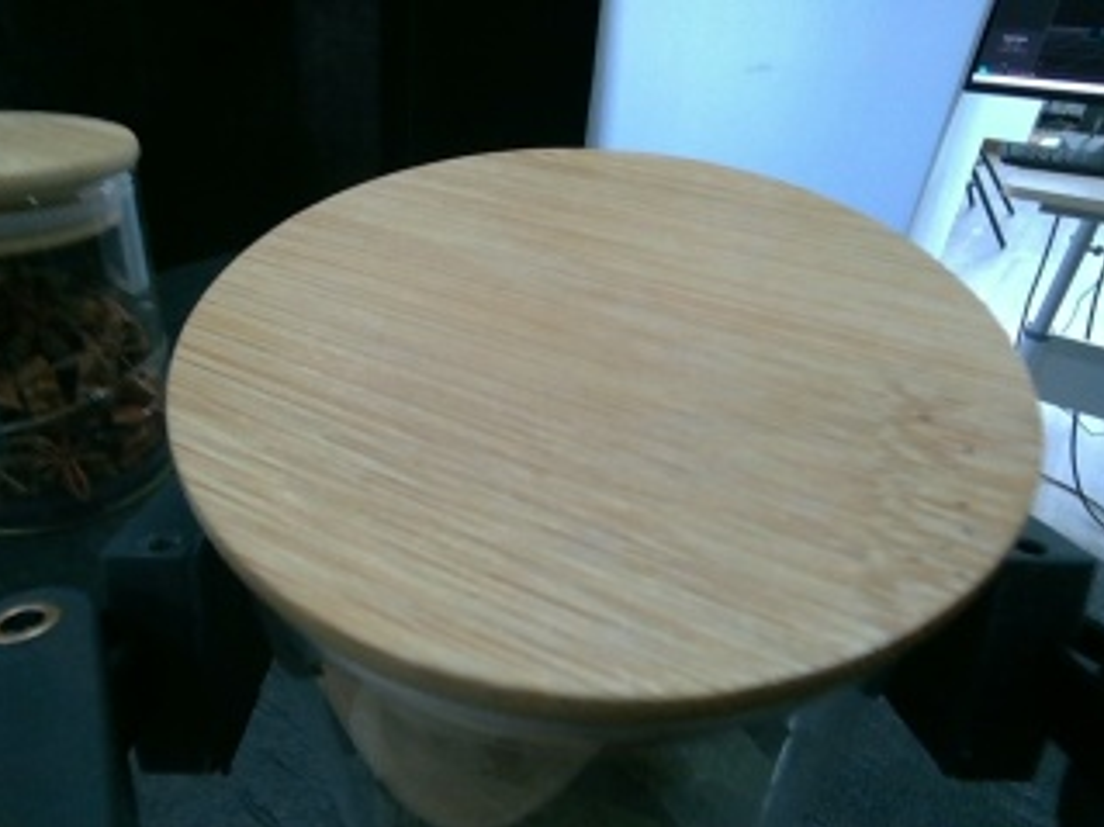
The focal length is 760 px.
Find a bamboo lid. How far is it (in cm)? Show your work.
Location: (603, 413)
Edges: (171, 437), (1036, 437)
Apparent size = 1036 − 171 = 865 px
Physical size ≈ 7.5 cm
Distance = focal length × physical size ÷ apparent size = 760 × 7.5 ÷ 865 = 6.6 cm
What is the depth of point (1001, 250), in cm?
323.6
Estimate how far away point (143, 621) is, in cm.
7.0
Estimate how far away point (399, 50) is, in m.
1.378
